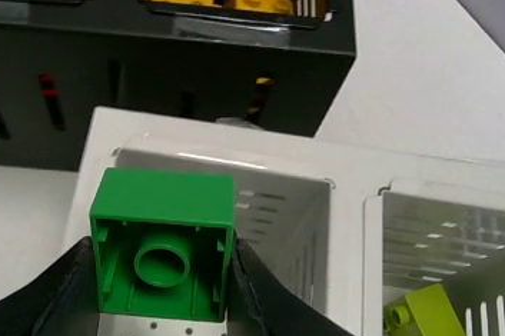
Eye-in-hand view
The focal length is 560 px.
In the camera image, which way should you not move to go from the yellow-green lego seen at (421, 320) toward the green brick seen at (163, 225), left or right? right
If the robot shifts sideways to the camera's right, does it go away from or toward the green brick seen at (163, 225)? away from
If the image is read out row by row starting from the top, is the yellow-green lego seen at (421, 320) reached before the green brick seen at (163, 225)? no
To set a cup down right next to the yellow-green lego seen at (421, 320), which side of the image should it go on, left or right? right
